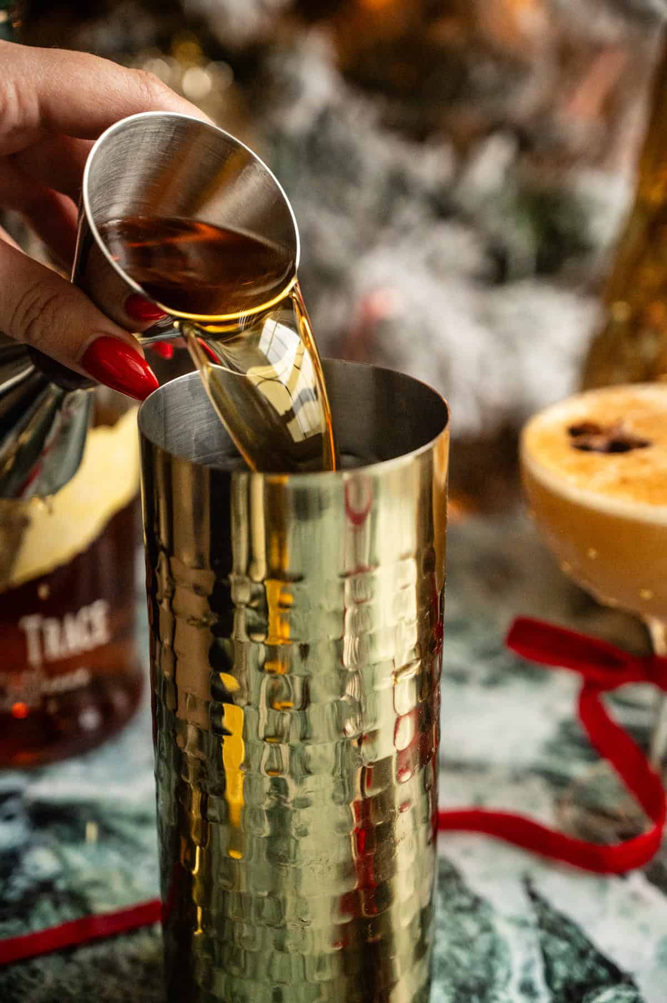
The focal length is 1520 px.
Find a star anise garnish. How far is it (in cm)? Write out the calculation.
Pixel: (605, 437)
Opposite edges: (568, 433), (649, 441)
Apparent size = sqrt((649 - 568)^2 + (441 - 433)^2) = 81 px
Real size: about 2.9 cm
Depth = focal length * real size / apparent size = 1520 * 2.9 / 81 = 54.4 cm
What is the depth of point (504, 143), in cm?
67.9
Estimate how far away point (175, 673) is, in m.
0.359
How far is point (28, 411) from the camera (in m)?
0.424
